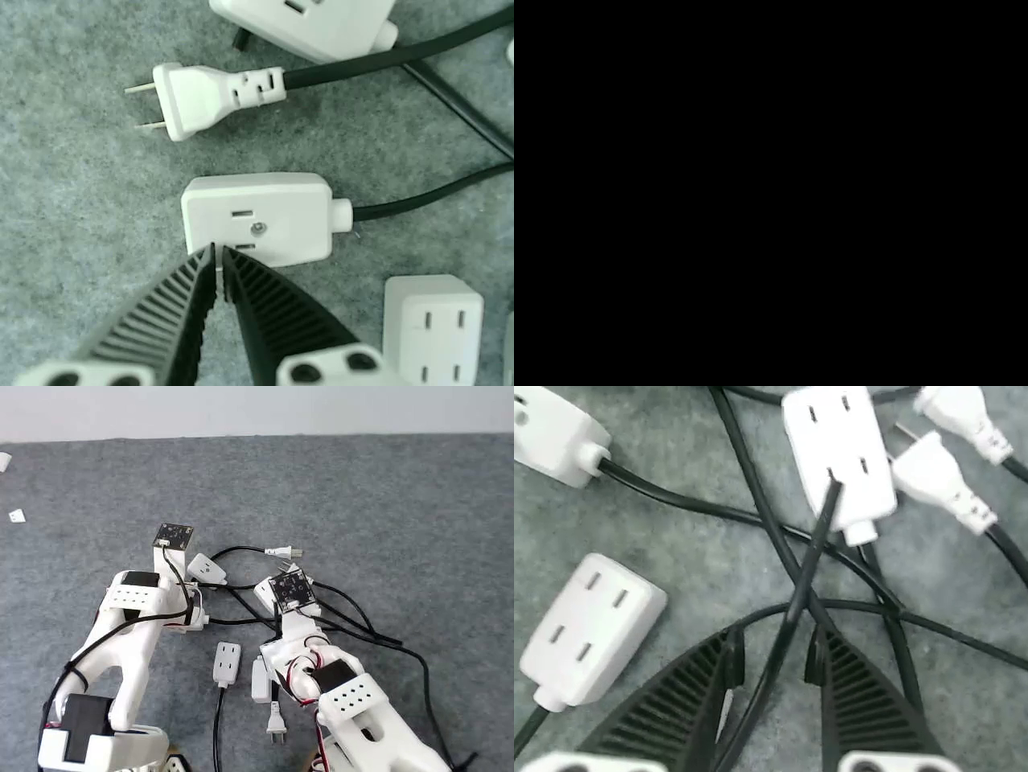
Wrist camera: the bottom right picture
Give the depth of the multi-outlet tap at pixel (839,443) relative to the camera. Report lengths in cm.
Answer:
13.8 cm
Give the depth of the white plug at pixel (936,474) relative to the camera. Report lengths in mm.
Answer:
141 mm
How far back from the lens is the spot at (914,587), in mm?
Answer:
151 mm
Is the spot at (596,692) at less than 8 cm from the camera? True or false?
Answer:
false
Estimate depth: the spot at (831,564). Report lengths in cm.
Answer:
15.5 cm
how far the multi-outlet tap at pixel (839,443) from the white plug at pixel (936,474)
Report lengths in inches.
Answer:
1.4 in
